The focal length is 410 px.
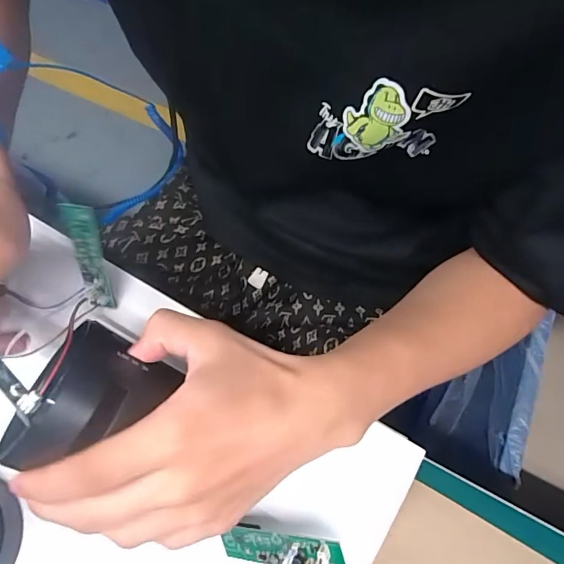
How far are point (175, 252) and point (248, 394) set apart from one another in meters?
0.262

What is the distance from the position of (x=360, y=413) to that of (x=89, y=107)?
528 millimetres

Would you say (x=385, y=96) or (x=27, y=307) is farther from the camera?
(x=27, y=307)

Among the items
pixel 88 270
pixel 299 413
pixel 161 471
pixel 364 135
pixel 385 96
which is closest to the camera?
pixel 161 471

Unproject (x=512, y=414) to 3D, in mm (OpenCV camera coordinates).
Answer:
(255, 147, 458)

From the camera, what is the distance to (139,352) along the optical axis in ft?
0.685

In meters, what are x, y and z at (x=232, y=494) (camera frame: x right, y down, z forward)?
(-0.023, 0.099, 0.193)

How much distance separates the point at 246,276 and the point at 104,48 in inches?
12.93

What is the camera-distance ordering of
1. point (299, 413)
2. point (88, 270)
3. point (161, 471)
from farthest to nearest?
point (88, 270), point (299, 413), point (161, 471)

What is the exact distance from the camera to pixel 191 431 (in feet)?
0.583

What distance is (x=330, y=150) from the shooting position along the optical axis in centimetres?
27.5

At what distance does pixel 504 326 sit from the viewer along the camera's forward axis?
26.9cm

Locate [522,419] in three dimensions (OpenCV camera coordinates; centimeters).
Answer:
(26.1, 15.0, 44.8)

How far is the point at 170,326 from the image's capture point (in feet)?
0.681

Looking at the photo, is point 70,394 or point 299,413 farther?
point 299,413

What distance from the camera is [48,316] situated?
33.0 centimetres

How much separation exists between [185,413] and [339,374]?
8.0cm

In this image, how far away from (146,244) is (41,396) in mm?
230

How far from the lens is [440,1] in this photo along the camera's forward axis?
211 mm

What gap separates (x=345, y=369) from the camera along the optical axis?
21.6cm

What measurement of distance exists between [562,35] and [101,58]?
485 mm

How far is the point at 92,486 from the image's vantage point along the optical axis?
6.94 inches
